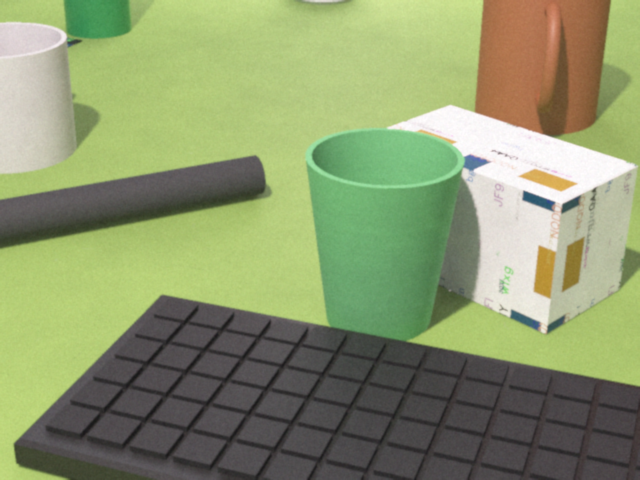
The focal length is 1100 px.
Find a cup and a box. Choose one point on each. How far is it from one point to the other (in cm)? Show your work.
Cup: pixel (382, 225), depth ≈ 49.8 cm
Box: pixel (531, 219), depth ≈ 53.0 cm
Gap across the image ≈ 7.3 cm
Depth gap = 53.0 − 49.8 = 3.2 cm
Straight-line distance = √(gap across the image² + depth gap²) = √(7.3² + 3.2²) = 8.0 cm
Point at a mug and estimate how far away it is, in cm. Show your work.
Pixel: (532, 60)
Edges: (479, 59), (601, 69)
Size in pixels = √((601 − 479)² + (69 − 59)²) = 122 px
Physical size ≈ 8.7 cm
Distance from the camera = focal length × physical size / size in pixels = 1100 × 8.7 / 122 = 78.4 cm
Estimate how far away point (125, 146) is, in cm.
76.5
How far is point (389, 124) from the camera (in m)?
0.81
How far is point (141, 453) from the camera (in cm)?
43.5
